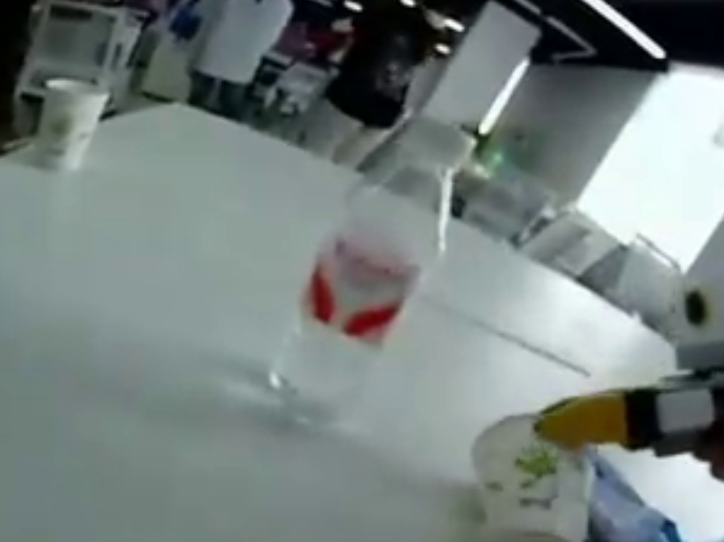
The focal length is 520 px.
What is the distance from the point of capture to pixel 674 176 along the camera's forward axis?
3.389 meters

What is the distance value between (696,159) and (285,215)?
373.4 centimetres

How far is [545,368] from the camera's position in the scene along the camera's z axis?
1.815ft

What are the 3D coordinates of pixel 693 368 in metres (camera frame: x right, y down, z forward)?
(0.213, 0.053, 0.279)

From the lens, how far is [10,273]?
0.923 feet

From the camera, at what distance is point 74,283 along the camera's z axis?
30.4 centimetres

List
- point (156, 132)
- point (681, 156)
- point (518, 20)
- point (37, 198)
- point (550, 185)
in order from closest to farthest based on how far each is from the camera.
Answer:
1. point (37, 198)
2. point (156, 132)
3. point (681, 156)
4. point (550, 185)
5. point (518, 20)

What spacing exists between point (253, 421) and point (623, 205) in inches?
165.30

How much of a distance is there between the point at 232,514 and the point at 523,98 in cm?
638.8

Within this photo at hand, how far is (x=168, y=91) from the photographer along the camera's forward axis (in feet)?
14.843

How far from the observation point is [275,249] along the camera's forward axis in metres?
0.506

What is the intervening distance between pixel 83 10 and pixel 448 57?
414.5 centimetres

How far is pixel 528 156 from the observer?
5.318 m

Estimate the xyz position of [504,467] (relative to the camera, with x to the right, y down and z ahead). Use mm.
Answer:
(74, 101, 247)

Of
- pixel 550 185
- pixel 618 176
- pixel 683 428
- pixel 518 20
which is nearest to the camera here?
pixel 683 428

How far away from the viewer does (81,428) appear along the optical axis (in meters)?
0.205

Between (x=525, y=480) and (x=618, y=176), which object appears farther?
(x=618, y=176)

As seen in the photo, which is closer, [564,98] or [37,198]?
[37,198]

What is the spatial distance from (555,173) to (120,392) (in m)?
5.122

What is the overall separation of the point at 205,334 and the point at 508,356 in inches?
13.35

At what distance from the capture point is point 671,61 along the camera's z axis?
12.550 feet

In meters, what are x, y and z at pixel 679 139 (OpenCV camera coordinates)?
(2.422, -1.182, 3.450)

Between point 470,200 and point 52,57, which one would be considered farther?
point 470,200
